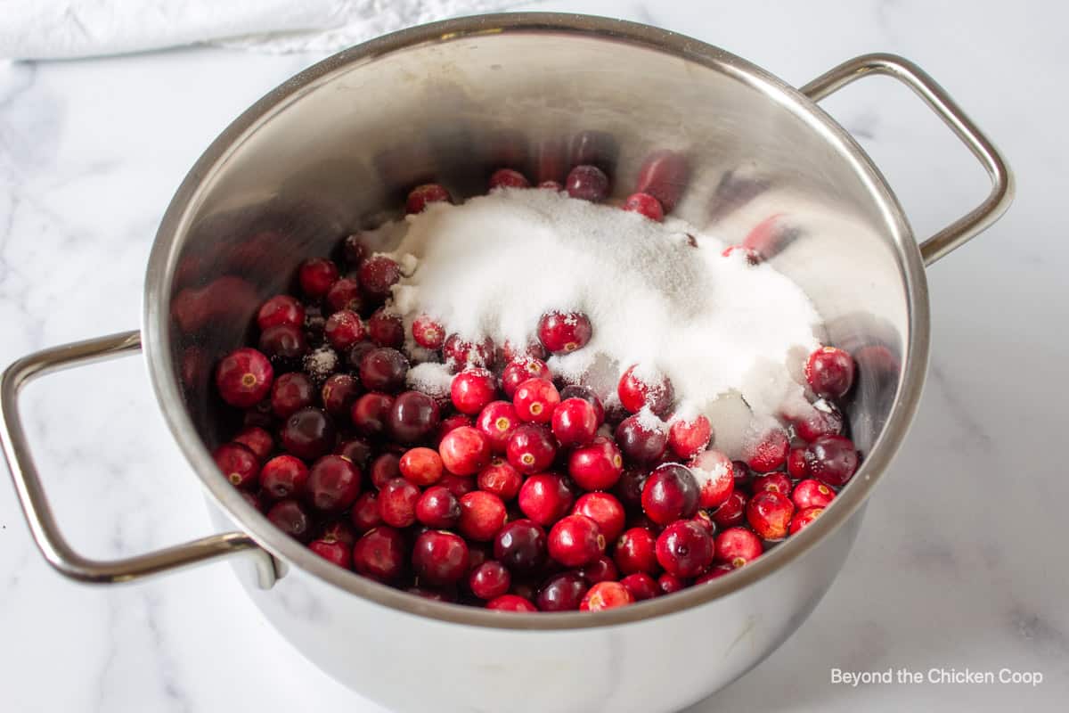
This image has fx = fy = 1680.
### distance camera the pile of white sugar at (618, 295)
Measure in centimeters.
52.3 centimeters

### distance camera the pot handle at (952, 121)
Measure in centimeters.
49.6 centimeters

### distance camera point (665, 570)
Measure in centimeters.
47.9 centimeters

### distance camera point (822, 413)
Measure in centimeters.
51.1 centimeters

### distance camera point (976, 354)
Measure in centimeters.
55.4 centimeters

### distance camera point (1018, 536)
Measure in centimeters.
51.6 centimeters

